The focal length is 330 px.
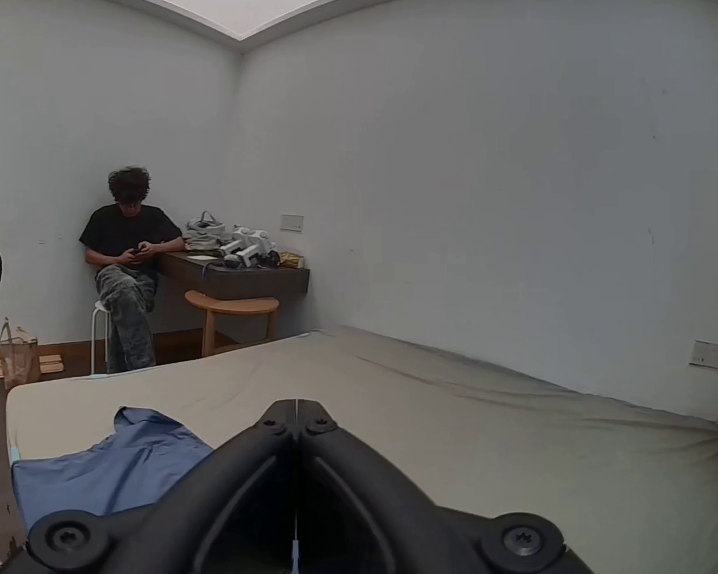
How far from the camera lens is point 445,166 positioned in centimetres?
139.1

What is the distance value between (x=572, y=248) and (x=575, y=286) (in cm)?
14.7

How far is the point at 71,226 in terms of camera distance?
54.84 inches

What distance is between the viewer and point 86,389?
62.9 centimetres

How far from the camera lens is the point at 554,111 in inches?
43.70

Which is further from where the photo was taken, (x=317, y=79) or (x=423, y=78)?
(x=317, y=79)

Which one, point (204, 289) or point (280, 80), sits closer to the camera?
point (204, 289)

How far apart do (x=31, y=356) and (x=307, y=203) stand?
1.725 meters

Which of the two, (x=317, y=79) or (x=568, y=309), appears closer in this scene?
(x=568, y=309)

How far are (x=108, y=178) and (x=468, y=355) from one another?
219.3 cm

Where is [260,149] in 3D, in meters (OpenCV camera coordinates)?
(-0.629, -0.907, 1.980)

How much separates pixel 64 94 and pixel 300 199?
161.3 cm

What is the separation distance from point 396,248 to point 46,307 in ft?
6.636

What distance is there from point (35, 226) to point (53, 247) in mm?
171

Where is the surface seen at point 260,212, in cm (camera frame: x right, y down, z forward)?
(-62.4, -48.1, 201.1)

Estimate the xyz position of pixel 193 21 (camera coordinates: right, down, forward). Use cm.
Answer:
(-105.5, -183.5, 156.9)

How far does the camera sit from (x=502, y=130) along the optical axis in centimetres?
124.0

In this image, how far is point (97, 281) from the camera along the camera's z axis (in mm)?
1349

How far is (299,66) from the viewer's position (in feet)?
5.842

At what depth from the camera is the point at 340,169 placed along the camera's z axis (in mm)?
1675

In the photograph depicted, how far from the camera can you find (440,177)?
1.404m
